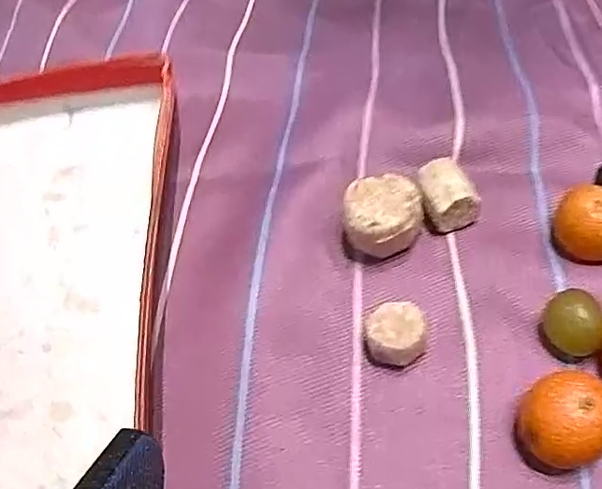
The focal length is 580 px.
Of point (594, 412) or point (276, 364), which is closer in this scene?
point (594, 412)

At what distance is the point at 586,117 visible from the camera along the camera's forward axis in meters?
0.29

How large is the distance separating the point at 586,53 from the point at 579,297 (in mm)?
196

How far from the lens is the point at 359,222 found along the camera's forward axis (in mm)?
232

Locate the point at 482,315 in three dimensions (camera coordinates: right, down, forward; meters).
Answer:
(0.075, 0.029, 0.228)

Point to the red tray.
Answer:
[146, 236]

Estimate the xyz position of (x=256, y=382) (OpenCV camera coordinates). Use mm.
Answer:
(-18, 52, 216)

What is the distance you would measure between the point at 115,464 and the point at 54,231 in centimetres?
19.7

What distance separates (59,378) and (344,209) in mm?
140

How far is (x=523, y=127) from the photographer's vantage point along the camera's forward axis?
11.06 inches

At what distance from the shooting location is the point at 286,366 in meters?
0.22

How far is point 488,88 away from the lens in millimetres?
302

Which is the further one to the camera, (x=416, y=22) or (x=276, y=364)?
(x=416, y=22)

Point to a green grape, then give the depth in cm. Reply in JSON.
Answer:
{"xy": [574, 323], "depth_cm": 20.3}

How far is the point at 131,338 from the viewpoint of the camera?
0.23 metres

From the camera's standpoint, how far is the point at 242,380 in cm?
21.7

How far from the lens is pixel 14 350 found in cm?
23.2

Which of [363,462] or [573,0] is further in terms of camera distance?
[573,0]

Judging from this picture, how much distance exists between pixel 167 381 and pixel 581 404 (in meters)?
0.15
